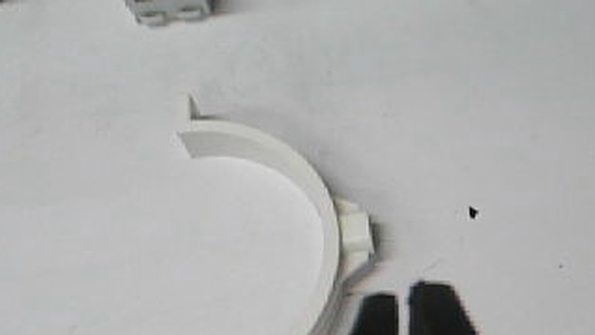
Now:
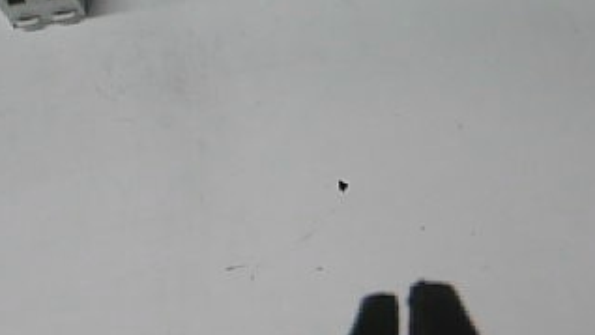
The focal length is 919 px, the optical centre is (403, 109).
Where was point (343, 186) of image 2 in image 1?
[473, 212]
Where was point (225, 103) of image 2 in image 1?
[350, 115]
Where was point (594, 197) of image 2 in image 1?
out of view
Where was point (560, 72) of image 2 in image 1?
out of view
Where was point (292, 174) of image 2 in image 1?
[419, 196]
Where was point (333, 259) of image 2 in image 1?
[461, 292]
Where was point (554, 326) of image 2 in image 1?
out of view
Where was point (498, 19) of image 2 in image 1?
out of view
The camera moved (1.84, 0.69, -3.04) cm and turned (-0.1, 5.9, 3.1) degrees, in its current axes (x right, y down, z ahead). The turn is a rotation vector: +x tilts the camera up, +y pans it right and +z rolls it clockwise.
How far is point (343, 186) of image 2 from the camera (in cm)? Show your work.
Same point in image 1: (473, 212)
Lens distortion: small
With the camera's turn undone = (473, 212) rotated by (0.1, -5.9, -3.1) degrees = (384, 209)
Disparity in x = 384 − 343 = 41 px
Pixels from centre = 384 − 403 = -19 px
Depth = (focal length × move right − pixels from centre × move ahead) / disparity = (919 × 1.84 − (-19) × (-3.04)) / 41 = (1690.96 − 57.76) / 41 = 1633.2 / 41 = 39.8 cm
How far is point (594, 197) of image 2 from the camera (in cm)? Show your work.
Same point in image 1: out of view, so can't triangulate
Estimated depth ≈ 40.0 cm
